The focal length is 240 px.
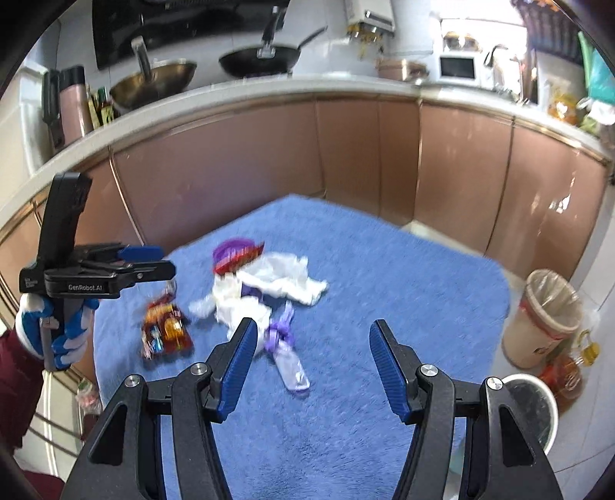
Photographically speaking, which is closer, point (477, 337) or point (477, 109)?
point (477, 337)

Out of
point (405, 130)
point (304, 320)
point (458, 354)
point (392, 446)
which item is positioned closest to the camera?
point (392, 446)

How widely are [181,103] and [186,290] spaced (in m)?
0.416

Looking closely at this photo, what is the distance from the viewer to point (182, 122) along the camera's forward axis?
0.420 m

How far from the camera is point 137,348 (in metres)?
0.282

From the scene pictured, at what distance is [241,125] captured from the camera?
514mm

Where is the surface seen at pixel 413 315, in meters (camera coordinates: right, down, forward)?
(0.136, 0.073, 0.296)

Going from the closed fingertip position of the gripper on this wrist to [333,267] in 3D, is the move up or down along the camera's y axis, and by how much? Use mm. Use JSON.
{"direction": "up", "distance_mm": 28}

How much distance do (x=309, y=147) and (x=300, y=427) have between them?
2.277 ft

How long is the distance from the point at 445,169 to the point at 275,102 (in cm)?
81.4

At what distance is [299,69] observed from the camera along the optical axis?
3.215ft

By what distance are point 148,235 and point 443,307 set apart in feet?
2.128

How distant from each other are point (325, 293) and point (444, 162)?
950 millimetres

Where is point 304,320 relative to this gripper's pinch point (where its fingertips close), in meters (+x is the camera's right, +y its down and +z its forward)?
(-0.012, 0.042, 0.186)

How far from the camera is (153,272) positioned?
18.4cm

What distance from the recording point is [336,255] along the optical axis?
16.47 inches

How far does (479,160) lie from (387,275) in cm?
83.1

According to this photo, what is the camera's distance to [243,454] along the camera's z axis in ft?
0.574

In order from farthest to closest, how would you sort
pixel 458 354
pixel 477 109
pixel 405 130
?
1. pixel 405 130
2. pixel 477 109
3. pixel 458 354

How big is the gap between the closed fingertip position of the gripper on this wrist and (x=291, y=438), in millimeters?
155

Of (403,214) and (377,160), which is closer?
(377,160)

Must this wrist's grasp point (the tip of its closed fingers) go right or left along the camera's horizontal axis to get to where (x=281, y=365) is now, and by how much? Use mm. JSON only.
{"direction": "left", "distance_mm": 35}

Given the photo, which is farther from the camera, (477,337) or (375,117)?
(375,117)

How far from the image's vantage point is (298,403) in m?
0.222

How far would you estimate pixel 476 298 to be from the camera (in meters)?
0.297

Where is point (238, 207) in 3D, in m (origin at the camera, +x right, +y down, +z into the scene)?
(-0.204, -0.150, 0.626)

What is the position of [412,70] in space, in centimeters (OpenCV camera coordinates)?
(58.3, -111.6, 94.9)
